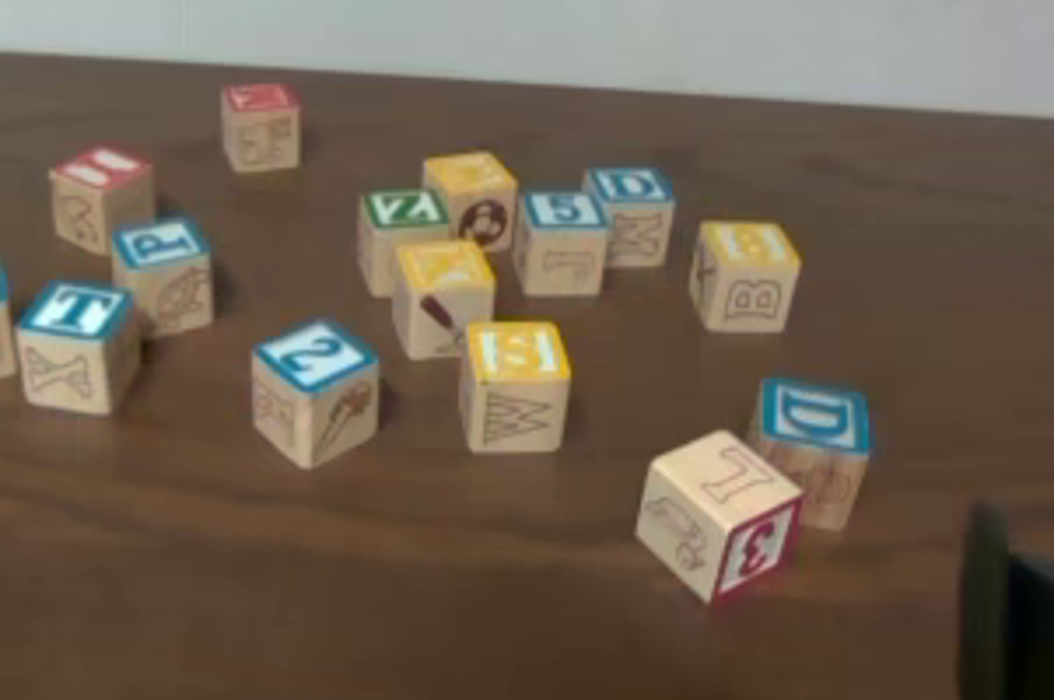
- Is the yellow-faced cube located at [747, 253] wider than a width of 8 cm? Return a boolean.
- False
- Is the wooden cube located at [723, 505] small enough across to fit between gripper fingers set to 11 cm? Return a boolean.
- True
- In this wrist photo, which way must the yellow-faced cube located at [747, 253] be shifted sideways to sit at the horizontal centre?
- Left.
- the spot where the yellow-faced cube located at [747, 253] is: what camera-relative move (left/right, up/down, forward/back) gets the wooden cube located at [723, 505] there?
- Right 4.0 cm, up 6.8 cm, forward 10.5 cm.
